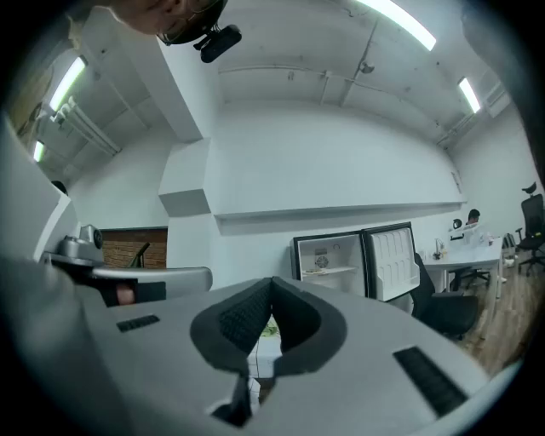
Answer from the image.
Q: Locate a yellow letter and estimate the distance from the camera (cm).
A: This photo doesn't show any yellow letter.
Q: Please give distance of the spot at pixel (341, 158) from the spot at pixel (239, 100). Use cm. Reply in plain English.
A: Around 149.7 cm.
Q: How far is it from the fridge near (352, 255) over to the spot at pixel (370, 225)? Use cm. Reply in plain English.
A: Just about 58.8 cm.
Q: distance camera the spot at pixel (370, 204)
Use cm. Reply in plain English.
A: Estimated at 99.8 cm.
